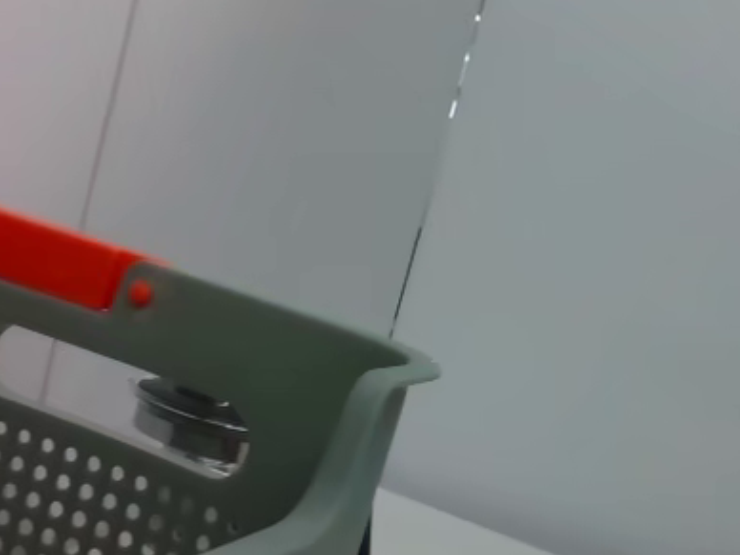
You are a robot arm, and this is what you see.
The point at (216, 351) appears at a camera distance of 39.0 cm.
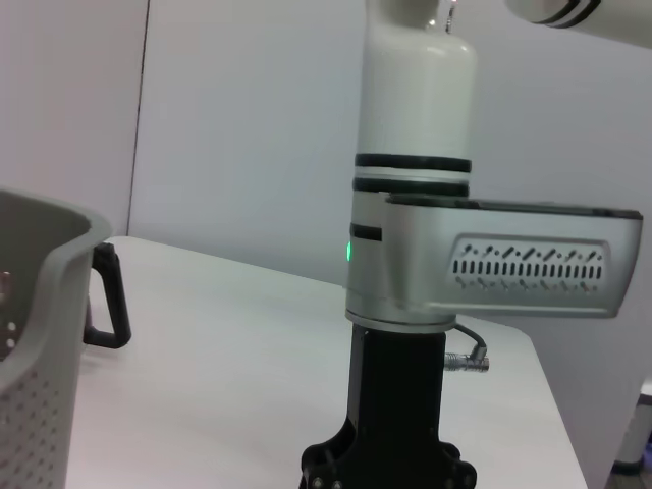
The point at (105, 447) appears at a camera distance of 43.7 cm.
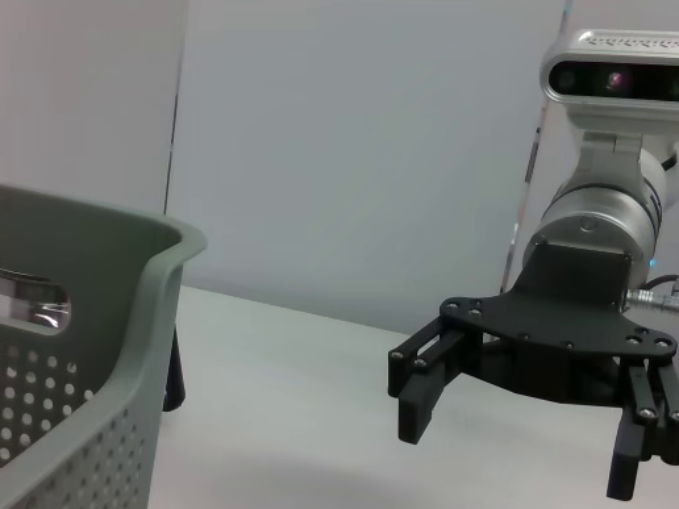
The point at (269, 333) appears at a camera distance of 77.4 cm.
